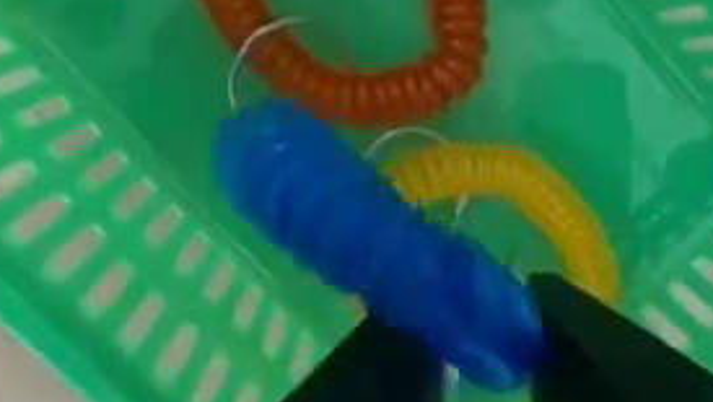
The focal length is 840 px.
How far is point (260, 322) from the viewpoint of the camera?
0.154m

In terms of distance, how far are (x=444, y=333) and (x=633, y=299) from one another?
3.73 inches

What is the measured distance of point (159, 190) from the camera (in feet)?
0.518

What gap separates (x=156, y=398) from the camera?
0.386 ft

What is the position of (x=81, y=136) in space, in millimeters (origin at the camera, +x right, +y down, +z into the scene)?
(-47, -11, 149)

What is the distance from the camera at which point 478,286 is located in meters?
0.085

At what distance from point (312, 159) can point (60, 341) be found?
4.5 centimetres

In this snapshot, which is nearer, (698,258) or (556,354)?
(556,354)

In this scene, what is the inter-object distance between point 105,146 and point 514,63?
77 mm

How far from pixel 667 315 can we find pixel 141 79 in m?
0.110

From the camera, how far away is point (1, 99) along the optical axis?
0.137 meters

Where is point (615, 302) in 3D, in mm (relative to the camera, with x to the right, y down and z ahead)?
(51, 20, 164)

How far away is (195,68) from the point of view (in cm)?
15.9

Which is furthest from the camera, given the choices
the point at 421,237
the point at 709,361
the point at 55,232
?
the point at 709,361

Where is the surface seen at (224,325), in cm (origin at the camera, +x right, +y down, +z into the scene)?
(-2.2, 2.1, 14.3)

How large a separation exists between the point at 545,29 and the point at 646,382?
9.8 cm

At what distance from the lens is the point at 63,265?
0.397 ft

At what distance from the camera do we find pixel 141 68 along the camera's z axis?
0.159 metres

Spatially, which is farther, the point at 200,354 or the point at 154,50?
the point at 154,50

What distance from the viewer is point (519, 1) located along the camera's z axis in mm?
157

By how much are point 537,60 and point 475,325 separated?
0.289 feet

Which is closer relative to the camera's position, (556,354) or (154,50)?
(556,354)

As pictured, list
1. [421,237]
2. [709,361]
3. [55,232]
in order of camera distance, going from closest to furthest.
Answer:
[421,237] → [55,232] → [709,361]
